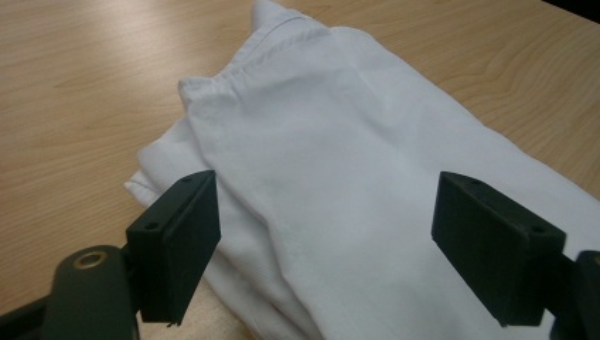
What's the range from the camera to the surface at (573, 112)?
Answer: The surface at (573, 112) is at a depth of 9.1 inches.
What's the range from the camera to the surface at (343, 316)?
Answer: The surface at (343, 316) is at a depth of 4.1 inches.
What's the range from the camera to the surface at (145, 325)?
Answer: The surface at (145, 325) is at a depth of 4.7 inches.
What's the range from the camera to the surface at (26, 204)?
Answer: The surface at (26, 204) is at a depth of 6.5 inches.
